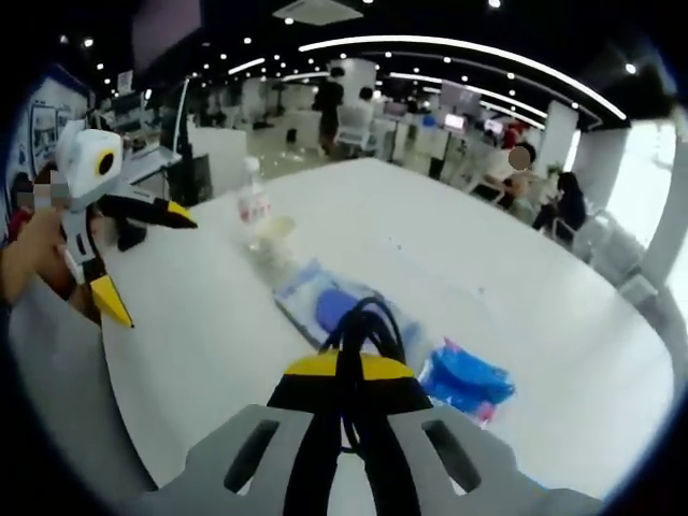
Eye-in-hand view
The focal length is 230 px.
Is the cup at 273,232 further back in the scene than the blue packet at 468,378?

yes

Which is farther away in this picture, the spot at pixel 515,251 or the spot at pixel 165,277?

Between the spot at pixel 165,277 and the spot at pixel 515,251, the one that lies farther from the camera is the spot at pixel 515,251.

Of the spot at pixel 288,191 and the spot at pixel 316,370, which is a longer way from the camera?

In terms of distance to the camera, between the spot at pixel 288,191 and the spot at pixel 316,370 the larger belongs to the spot at pixel 288,191.

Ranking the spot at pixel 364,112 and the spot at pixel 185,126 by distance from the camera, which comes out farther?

Between the spot at pixel 185,126 and the spot at pixel 364,112, the one that lies farther from the camera is the spot at pixel 364,112.

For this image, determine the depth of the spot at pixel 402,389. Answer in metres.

The camera is separated from the spot at pixel 402,389 by 0.069 metres.

